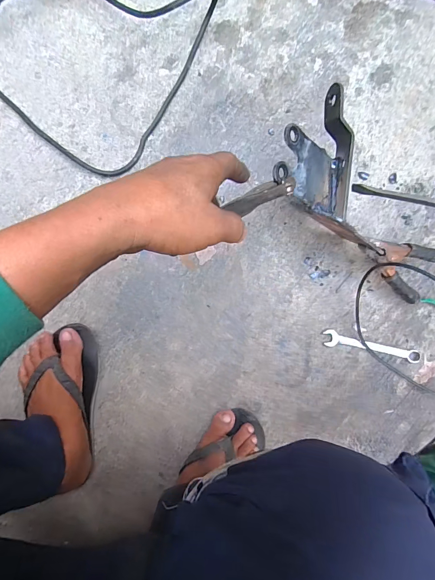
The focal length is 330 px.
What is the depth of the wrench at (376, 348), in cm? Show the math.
Opposite edges: (321, 334), (420, 354)
Physical size across the line of sight ~ 16.4 cm
Size in pixels = sqrt((420 - 321)**2 + (354 - 334)**2) = 101 px
Distance from the camera = focal length * physical size / size in pixels = 330 * 16.4 / 101 = 53.6 cm
